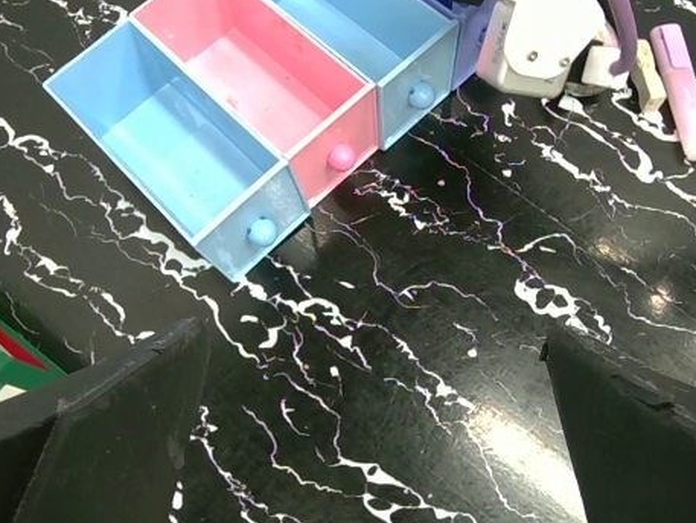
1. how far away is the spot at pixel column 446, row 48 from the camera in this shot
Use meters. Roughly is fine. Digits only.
0.40
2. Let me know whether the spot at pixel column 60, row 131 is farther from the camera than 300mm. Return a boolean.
true
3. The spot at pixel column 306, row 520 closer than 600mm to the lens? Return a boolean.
true
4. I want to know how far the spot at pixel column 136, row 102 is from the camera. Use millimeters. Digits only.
463
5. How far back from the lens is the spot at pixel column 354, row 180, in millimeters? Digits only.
436
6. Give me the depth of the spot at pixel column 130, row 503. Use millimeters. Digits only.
108
